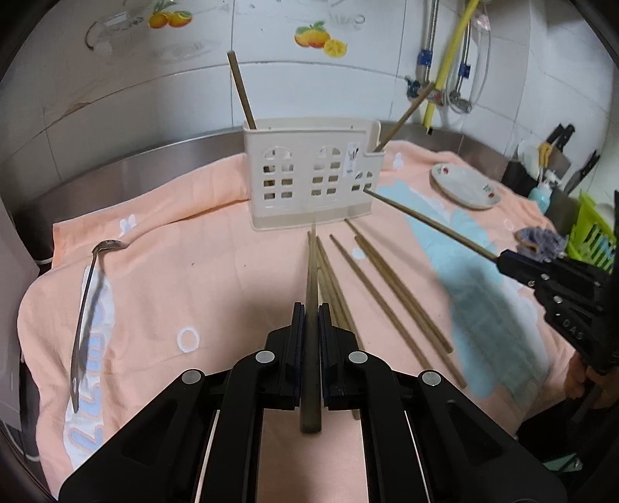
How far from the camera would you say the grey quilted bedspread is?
not in view
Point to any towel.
(x=163, y=279)
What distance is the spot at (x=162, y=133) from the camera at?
about 0.281 m
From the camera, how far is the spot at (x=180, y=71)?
about 0.230 m
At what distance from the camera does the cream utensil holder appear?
about 0.295 m
